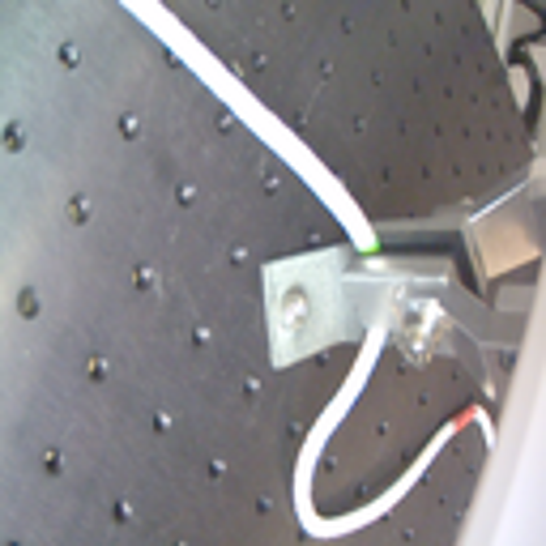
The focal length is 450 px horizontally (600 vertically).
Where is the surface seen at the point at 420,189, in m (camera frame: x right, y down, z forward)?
(0.077, -0.031, 0.218)

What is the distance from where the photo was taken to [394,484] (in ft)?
0.67

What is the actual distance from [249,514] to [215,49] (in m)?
0.12

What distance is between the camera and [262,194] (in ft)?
0.52

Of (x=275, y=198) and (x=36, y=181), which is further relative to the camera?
(x=275, y=198)

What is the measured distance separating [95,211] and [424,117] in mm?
173

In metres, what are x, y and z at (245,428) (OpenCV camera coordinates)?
(-0.008, 0.041, 0.151)

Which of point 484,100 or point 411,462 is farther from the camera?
point 484,100

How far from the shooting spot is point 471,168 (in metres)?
0.26

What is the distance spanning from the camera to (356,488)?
0.19 metres

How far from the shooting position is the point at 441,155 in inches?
9.15

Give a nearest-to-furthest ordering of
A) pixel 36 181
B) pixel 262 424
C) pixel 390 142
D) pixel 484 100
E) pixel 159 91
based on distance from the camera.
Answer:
pixel 36 181 < pixel 159 91 < pixel 262 424 < pixel 390 142 < pixel 484 100

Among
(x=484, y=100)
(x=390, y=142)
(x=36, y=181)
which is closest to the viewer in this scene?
(x=36, y=181)

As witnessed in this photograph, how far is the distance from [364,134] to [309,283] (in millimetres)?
61

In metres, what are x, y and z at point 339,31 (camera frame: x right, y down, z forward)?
(0.030, -0.079, 0.183)

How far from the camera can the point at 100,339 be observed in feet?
0.40

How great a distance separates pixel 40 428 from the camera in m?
0.11

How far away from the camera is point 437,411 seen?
0.23 m

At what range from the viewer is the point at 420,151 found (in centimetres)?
21.9

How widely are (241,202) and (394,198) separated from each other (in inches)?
3.43

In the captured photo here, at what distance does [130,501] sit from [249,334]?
0.06 m

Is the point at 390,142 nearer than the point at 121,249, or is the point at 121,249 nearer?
the point at 121,249
